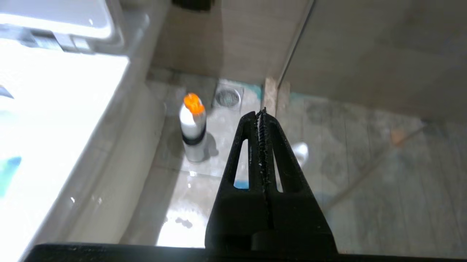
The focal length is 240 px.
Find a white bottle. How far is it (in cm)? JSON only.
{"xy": [192, 110], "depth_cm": 48.6}
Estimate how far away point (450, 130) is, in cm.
84.9
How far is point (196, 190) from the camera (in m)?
0.670
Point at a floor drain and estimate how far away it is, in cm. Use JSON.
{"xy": [227, 97], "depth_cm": 82.5}
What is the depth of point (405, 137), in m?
0.815
